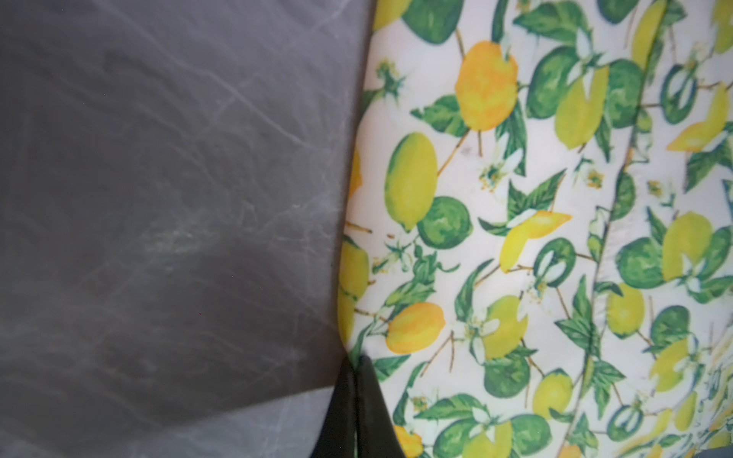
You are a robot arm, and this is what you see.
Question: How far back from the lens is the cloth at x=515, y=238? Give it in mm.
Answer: Roughly 96 mm.

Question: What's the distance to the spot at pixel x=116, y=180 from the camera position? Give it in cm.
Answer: I'd estimate 6.3 cm.

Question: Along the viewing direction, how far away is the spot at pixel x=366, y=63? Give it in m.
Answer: Looks like 0.071 m.

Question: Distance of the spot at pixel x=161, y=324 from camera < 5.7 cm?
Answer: no

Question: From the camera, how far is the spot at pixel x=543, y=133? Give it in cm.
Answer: About 8.8 cm.

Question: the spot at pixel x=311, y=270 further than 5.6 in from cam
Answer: no

